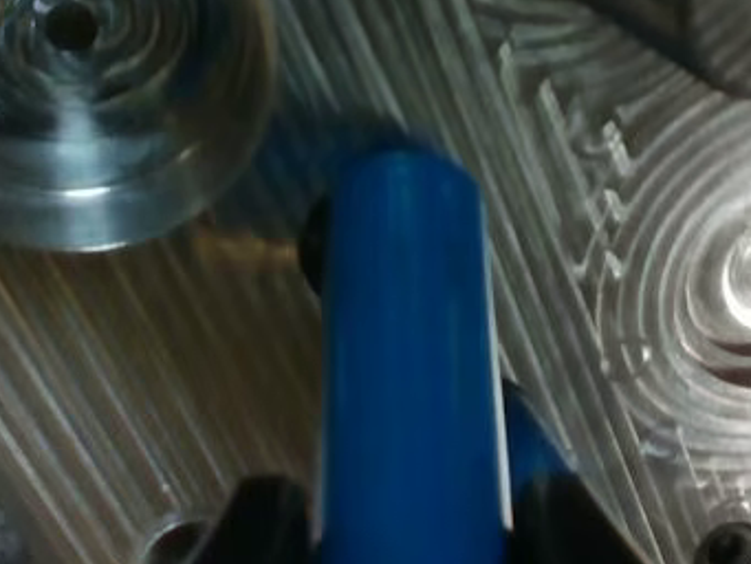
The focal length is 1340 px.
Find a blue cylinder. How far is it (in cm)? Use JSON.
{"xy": [412, 510], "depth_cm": 10.3}
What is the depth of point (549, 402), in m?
0.167
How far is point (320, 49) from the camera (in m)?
0.143
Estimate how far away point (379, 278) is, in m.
0.125
